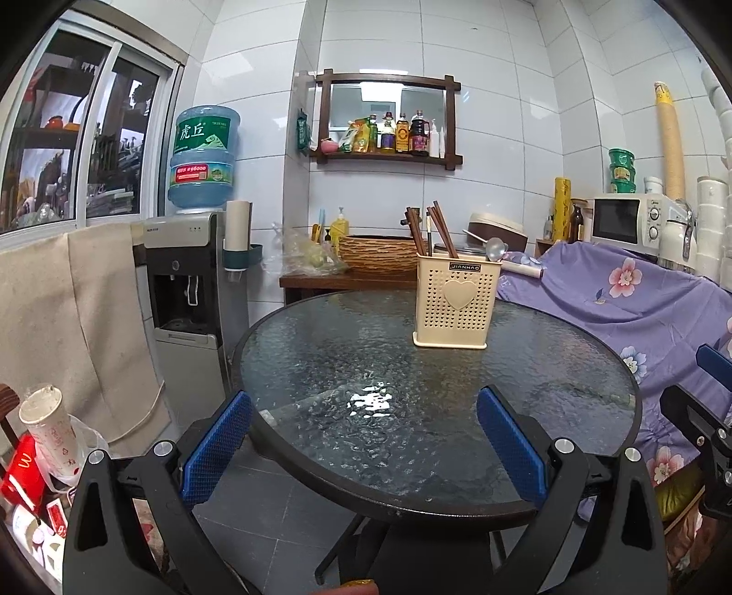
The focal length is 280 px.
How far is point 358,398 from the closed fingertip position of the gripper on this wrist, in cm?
21.7

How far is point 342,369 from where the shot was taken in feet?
1.31

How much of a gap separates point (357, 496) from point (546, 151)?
6.009 ft

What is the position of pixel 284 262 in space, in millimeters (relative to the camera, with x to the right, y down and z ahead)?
(-307, -173, 1027)

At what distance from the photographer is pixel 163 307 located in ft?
2.83

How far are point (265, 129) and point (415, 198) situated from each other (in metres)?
0.81

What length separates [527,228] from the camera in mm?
1363

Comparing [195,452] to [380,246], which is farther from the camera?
[380,246]

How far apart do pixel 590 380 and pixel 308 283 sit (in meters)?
0.92

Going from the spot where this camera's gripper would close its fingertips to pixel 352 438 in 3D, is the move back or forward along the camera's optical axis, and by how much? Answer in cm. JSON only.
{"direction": "forward", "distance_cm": 13.3}

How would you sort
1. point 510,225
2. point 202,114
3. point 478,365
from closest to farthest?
point 478,365 → point 202,114 → point 510,225

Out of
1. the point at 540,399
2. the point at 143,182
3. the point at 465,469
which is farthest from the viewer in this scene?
the point at 143,182

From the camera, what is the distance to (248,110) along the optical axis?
2.882ft

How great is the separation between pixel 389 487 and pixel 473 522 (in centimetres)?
7.9

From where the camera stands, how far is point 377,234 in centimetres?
141.7

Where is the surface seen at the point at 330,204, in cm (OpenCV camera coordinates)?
(-18.4, -53.5, 138.2)

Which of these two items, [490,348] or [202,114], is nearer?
[490,348]

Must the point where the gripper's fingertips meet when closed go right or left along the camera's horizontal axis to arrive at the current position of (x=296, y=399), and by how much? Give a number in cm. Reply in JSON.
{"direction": "left", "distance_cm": 8.4}

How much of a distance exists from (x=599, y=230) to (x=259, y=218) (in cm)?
150.3

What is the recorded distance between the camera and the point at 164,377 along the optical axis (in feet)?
3.00

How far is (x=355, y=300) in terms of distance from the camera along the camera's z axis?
0.76 m

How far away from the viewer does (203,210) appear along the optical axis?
32.24 inches

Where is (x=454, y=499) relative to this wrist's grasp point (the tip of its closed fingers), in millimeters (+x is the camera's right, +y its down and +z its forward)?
(74, 124, 56)

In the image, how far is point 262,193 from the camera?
98.8 cm

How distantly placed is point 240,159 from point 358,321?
0.88 metres

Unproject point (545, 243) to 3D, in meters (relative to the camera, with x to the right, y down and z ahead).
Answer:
(0.993, -0.358, 1.297)

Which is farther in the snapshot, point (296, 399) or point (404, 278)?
point (404, 278)
